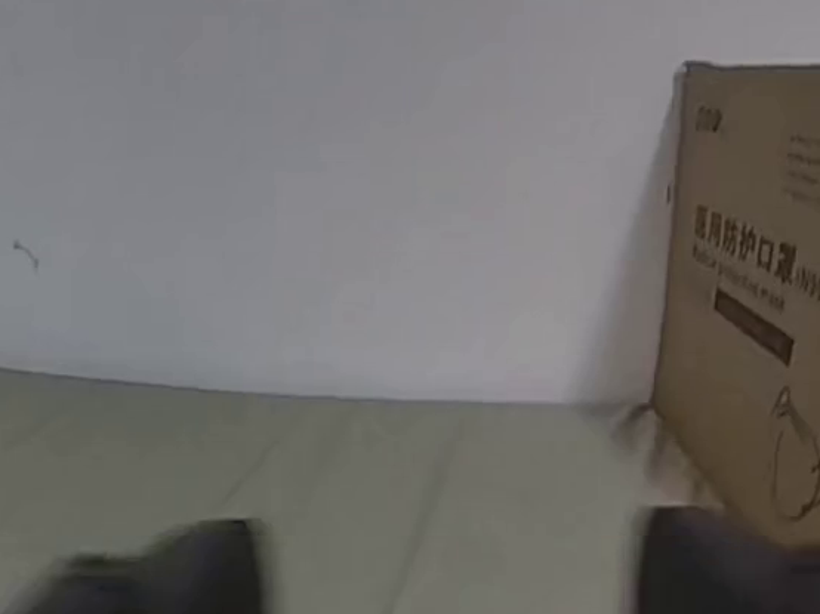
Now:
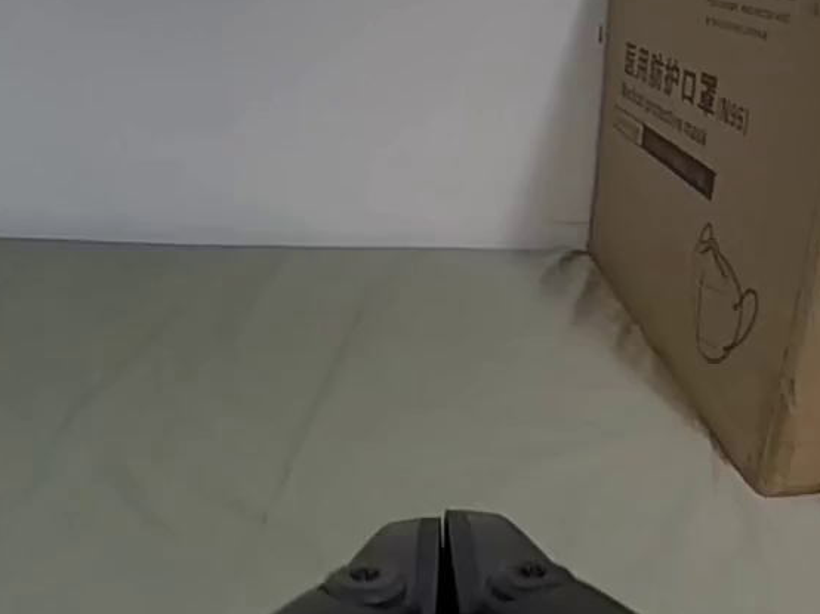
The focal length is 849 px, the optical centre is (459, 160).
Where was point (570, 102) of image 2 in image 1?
[639, 261]
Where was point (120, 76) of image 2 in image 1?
[199, 223]
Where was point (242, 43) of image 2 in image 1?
[321, 197]
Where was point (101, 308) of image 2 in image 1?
[180, 455]
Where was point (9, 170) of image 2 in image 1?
[81, 309]
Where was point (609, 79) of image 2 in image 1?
[678, 238]
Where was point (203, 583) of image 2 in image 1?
out of view
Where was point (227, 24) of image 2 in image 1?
[307, 178]
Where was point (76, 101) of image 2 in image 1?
[153, 245]
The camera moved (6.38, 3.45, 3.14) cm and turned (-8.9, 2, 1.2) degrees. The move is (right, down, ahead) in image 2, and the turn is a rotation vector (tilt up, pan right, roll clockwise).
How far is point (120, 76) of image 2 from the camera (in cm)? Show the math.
Same point in image 1: (199, 223)
Lens distortion: too large to triangulate
Depth by eye ≈ 112.3 cm
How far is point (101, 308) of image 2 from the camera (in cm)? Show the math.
Same point in image 1: (180, 455)
Lens distortion: too large to triangulate
Depth by eye ≈ 92.8 cm
